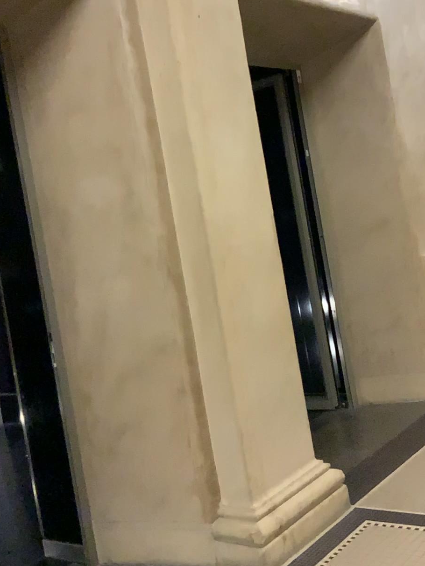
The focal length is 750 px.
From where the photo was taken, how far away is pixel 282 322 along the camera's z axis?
3.57m

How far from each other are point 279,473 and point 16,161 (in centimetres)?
191

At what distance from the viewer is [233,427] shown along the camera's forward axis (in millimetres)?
3305

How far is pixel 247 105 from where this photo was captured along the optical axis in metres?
3.53

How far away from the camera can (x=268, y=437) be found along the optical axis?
3.47 m

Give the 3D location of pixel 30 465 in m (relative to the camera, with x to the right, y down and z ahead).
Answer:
(-0.90, 0.90, 3.81)

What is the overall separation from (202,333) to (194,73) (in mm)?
1150

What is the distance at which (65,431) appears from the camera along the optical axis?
142 inches

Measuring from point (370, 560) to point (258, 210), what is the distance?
158 centimetres

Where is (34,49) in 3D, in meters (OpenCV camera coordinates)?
(-0.82, -1.07, 3.39)

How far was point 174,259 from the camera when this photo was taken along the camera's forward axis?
3294 millimetres

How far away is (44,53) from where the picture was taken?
3.37m

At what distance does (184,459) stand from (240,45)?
194 cm

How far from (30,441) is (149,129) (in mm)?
1676

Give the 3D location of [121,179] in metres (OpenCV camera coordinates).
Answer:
(-0.40, -0.46, 3.31)

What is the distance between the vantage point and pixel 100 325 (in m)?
3.45

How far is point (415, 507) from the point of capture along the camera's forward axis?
137 inches
